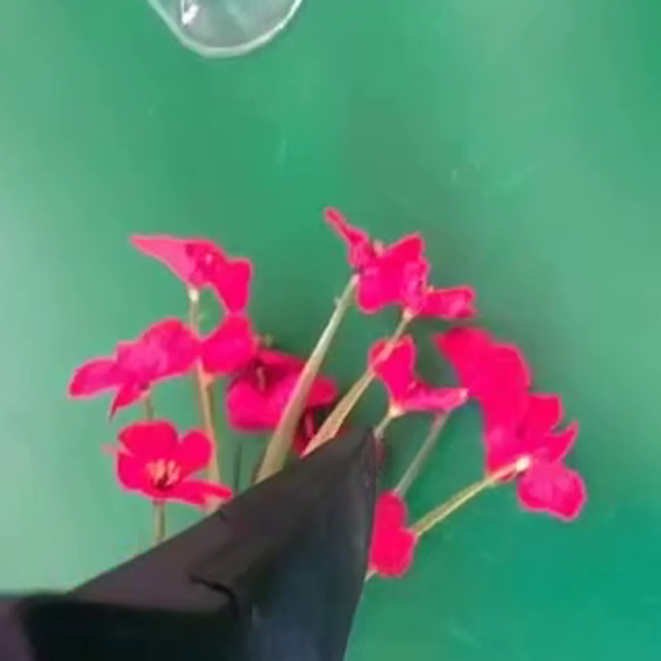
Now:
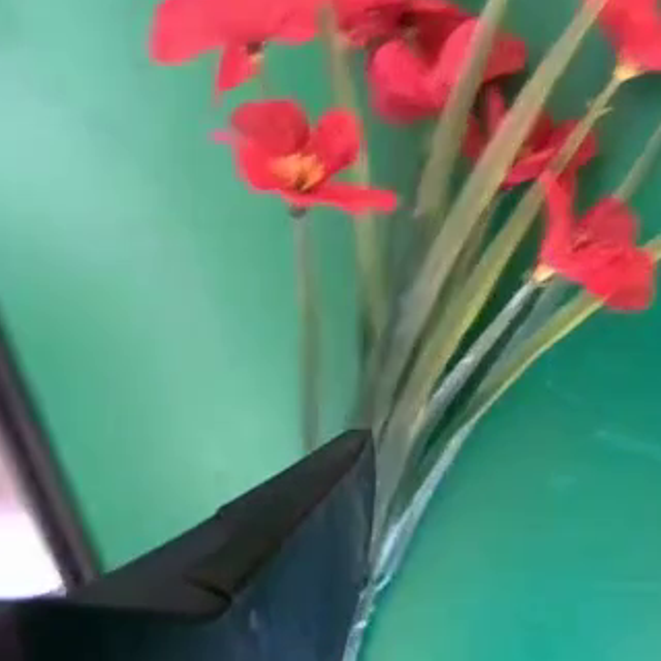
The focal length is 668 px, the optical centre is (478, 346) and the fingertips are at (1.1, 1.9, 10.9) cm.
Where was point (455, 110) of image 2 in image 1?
[286, 426]
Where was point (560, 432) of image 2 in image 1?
out of view
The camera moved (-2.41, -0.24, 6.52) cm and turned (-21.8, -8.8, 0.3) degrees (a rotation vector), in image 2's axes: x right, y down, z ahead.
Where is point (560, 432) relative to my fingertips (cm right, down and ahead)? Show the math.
Match in image 1: out of view, so can't triangulate
Depth ≈ 16.4 cm
Right of the camera = (x − centre x) × depth / focal length = (560 − 478) × 16.4 / 668 = 2.0 cm
Down from the camera = (y − centre y) × depth / focal length = (432 − 346) × 16.4 / 668 = 2.1 cm
From the fingertips = (right, down, depth) − fingertips = (2.0, 2.1, 16.4) − (1.1, 1.9, 10.9) = (0.9, 0.2, 5.5) cm
Between the fingers? no
